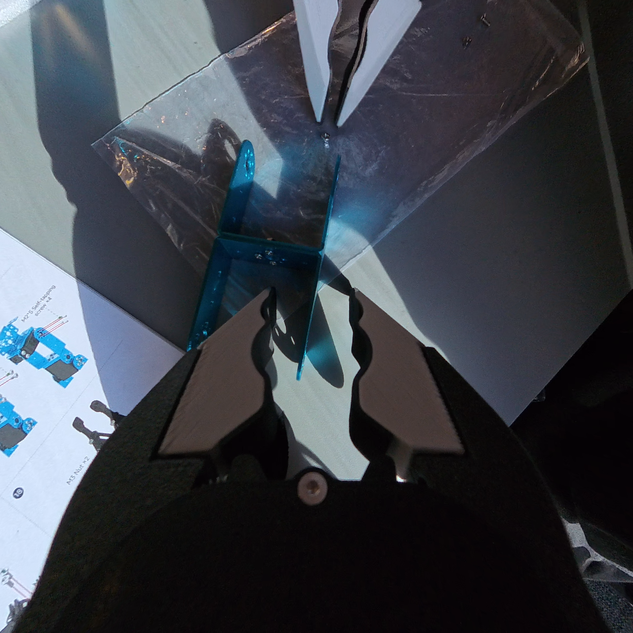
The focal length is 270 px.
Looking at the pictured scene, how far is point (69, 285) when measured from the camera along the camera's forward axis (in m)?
0.158

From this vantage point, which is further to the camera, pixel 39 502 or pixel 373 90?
pixel 373 90

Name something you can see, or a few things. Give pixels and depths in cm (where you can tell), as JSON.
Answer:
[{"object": "tiny screw", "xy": [324, 136], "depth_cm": 17.7}, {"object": "tabletop", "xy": [479, 274], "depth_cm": 15.9}, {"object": "clear plastic bag", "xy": [393, 164]}, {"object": "blue metal bracket", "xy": [270, 253], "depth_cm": 14.2}]

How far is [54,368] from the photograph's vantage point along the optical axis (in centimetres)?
14.9

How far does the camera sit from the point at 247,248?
14.1 centimetres

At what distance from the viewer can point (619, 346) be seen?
0.159 m

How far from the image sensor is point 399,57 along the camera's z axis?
0.189m

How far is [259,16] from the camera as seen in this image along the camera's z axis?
197 mm

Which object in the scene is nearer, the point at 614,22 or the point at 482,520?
the point at 482,520

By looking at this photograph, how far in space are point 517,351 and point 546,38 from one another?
230mm

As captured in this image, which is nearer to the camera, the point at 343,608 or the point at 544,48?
the point at 343,608

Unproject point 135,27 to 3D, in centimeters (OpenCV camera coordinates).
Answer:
(-13.3, -21.2, 19.5)

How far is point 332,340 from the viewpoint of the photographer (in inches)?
6.00

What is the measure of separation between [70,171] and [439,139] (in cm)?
24.3

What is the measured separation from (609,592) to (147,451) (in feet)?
4.646

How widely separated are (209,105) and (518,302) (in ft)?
0.779

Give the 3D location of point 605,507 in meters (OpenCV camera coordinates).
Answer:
(0.194, 0.128, 0.178)

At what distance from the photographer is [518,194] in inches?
6.64
